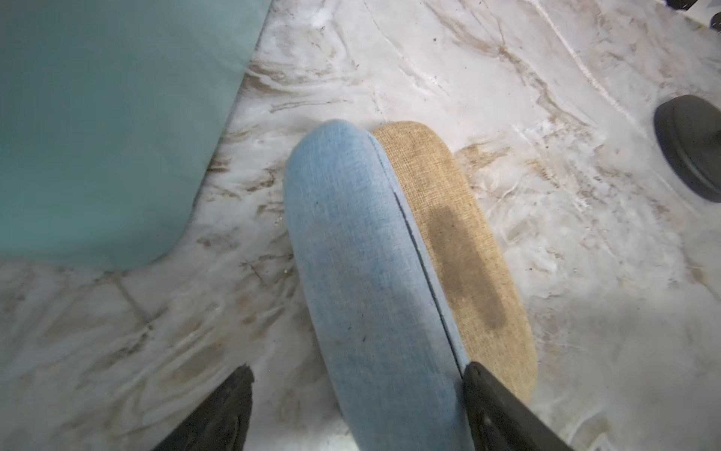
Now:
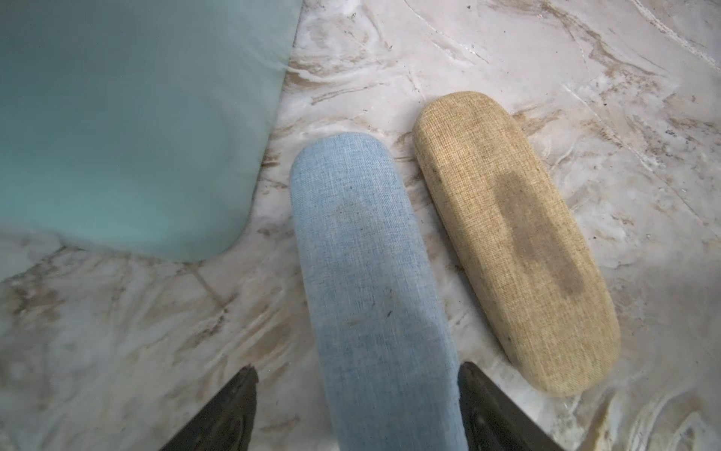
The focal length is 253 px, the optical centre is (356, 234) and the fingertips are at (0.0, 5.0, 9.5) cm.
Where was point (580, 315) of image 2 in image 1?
[501, 348]
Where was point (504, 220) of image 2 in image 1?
[435, 255]
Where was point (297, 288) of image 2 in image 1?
[236, 305]
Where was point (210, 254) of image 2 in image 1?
[137, 263]
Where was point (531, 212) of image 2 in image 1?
[461, 247]
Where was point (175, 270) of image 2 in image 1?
[92, 278]
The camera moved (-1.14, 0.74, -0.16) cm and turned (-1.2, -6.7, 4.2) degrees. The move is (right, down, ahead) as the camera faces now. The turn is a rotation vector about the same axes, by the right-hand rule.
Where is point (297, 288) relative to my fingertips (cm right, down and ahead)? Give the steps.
Same point in image 1: (236, 305)
Lens distortion: small
Without the rotation = (236, 305) rotated by (1.2, 6.7, -4.2) degrees = (276, 303)
Disparity in x = 276 - 297 = -21 px
Pixels from centre = 276 - 356 = -80 px
Depth = (focal length * move right - pixels from centre * move ahead) / disparity = (253 * (-1.14) - (-80) * (-0.16)) / (-21) = (-288.42 - 12.8) / (-21) = -301.22 / (-21) = 14.3 cm
Right of the camera ~ -3.3 cm
Down from the camera ~ 2.8 cm
Offset = (right, down, depth) - fingertips = (-3.3, 2.8, 14.3) - (0.0, 5.0, 9.5) = (-3.3, -2.2, 4.8) cm
Would closing now pinch that exact spot? no
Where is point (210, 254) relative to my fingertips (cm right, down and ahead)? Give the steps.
Same point in image 1: (137, 263)
Lens distortion: small
Without the rotation = (137, 263) rotated by (1.2, 6.7, -4.2) degrees = (187, 269)
Disparity in x = 187 - 210 = -23 px
Pixels from centre = 187 - 356 = -169 px
Depth = (focal length * move right - pixels from centre * move ahead) / disparity = (253 * (-1.14) - (-169) * (-0.16)) / (-23) = (-288.42 - 27.04) / (-23) = -315.46 / (-23) = 13.7 cm
Right of the camera = (x - centre x) * depth / focal length = (210 - 356) * 13.7 / 253 = -7.9 cm
Down from the camera = (y - centre y) * depth / focal length = (254 - 234) * 13.7 / 253 = 1.1 cm
Offset = (right, down, depth) - fingertips = (-7.9, 1.1, 13.7) - (0.0, 5.0, 9.5) = (-7.9, -3.9, 4.2) cm
Would closing now pinch that exact spot? no
